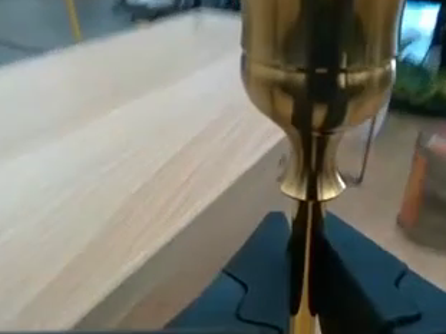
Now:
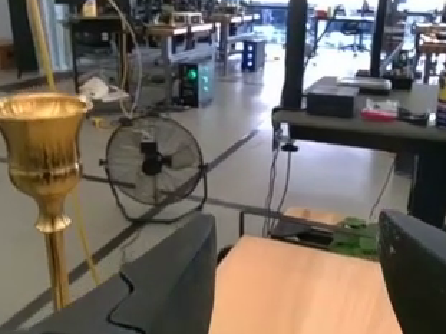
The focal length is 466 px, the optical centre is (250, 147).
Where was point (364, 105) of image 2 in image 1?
out of view
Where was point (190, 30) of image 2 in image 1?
out of view
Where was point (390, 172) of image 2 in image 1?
hidden
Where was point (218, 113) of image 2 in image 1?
hidden
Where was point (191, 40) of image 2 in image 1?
out of view
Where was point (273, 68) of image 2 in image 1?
out of view
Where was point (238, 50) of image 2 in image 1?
out of view
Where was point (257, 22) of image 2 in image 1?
out of view
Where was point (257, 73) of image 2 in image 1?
out of view
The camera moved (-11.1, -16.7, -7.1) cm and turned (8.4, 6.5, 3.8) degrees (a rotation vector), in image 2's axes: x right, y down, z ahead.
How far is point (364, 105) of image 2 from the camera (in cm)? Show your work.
Same point in image 1: out of view, so can't triangulate
Depth by eye: about 118.0 cm
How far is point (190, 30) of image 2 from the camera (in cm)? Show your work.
Same point in image 1: out of view, so can't triangulate
Depth by eye: about 543.2 cm
